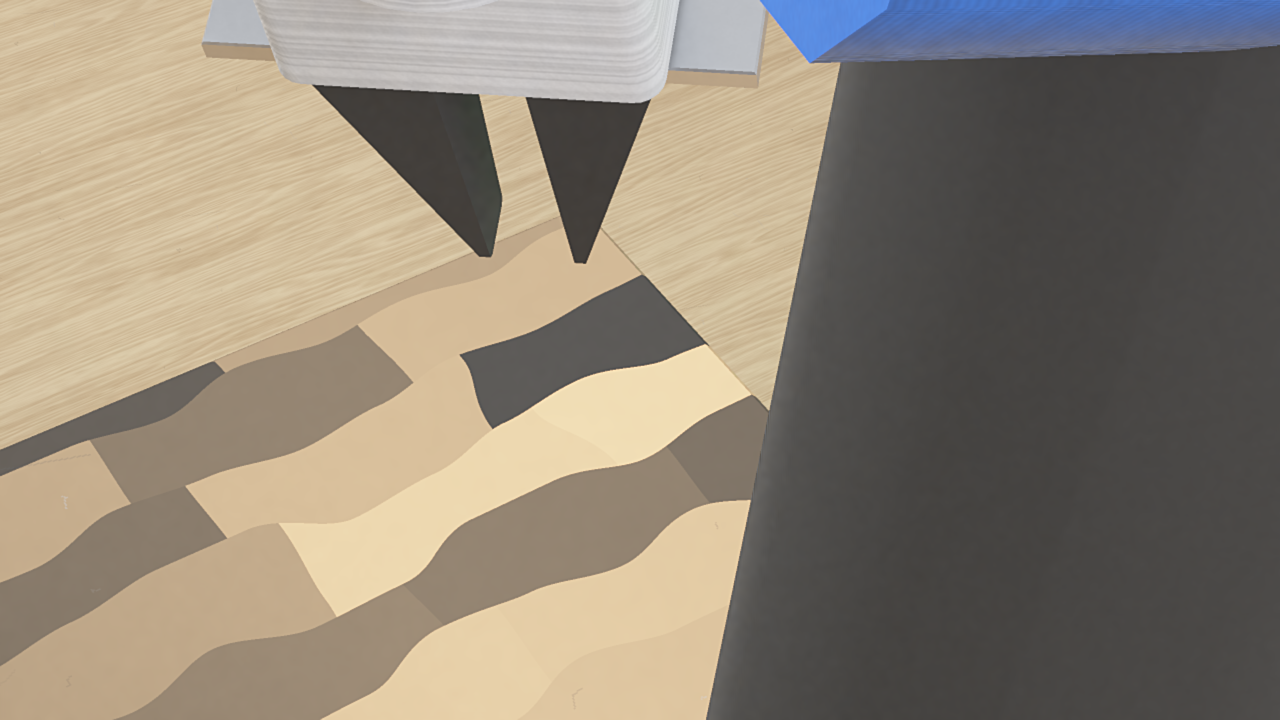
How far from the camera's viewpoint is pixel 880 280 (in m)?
0.253

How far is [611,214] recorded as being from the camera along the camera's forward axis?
6.455ft

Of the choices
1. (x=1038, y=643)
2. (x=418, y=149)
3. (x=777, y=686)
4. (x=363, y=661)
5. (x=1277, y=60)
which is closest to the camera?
(x=1277, y=60)

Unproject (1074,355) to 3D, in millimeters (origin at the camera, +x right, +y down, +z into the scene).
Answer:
(35, 0, 236)

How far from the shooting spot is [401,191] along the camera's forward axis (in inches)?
77.29

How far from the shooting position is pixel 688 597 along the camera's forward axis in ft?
2.532

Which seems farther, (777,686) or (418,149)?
(418,149)

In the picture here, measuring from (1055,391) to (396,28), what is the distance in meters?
0.382

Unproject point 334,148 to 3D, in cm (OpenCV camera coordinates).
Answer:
(-21.0, -14.5, 198.5)

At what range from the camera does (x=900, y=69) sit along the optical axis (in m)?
0.239

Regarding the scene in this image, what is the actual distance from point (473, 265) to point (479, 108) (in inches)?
6.48

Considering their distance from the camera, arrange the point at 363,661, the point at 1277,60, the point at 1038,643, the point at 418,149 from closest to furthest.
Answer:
the point at 1277,60 < the point at 1038,643 < the point at 418,149 < the point at 363,661

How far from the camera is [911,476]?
0.259 metres

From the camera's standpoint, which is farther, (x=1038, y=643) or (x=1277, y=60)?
(x=1038, y=643)

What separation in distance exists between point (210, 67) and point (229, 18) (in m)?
1.408

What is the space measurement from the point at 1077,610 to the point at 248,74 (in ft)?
5.945

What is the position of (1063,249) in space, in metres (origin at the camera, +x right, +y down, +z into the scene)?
(0.034, -0.009, 0.230)

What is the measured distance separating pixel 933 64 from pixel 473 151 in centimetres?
45.5

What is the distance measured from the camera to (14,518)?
2.520ft

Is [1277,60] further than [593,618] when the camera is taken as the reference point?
No

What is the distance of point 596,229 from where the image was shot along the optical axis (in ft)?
2.261

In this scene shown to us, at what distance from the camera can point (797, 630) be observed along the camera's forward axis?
292 millimetres

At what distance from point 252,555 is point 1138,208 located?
56.7cm
